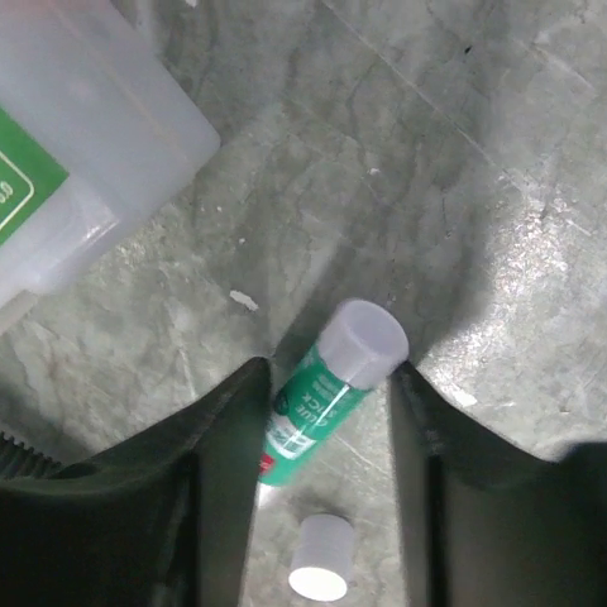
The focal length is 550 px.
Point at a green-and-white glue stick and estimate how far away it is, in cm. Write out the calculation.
Position in the image: (358, 353)
Edge pixels: (296, 370), (344, 416)
Apparent size = √((344 − 296)² + (416 − 370)²) = 66 px
Real size ≈ 1.7 cm
Distance from the camera = focal length × real size ÷ apparent size = 550 × 1.7 ÷ 66 = 14.2 cm
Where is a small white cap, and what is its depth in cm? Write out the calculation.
Position in the image: (320, 569)
Edge pixels: (294, 552), (350, 563)
Apparent size = √((350 − 294)² + (563 − 552)²) = 57 px
Real size ≈ 1.9 cm
Distance from the camera = focal length × real size ÷ apparent size = 550 × 1.9 ÷ 57 = 18.3 cm
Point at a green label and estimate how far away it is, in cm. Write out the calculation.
Position in the image: (316, 398)
Edge pixels: (274, 402), (320, 440)
Apparent size = √((320 − 274)² + (440 − 402)²) = 60 px
Real size ≈ 1.6 cm
Distance from the camera = focal length × real size ÷ apparent size = 550 × 1.6 ÷ 60 = 14.7 cm
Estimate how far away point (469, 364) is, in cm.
14.8
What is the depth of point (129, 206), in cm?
8.6
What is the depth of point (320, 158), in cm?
12.3
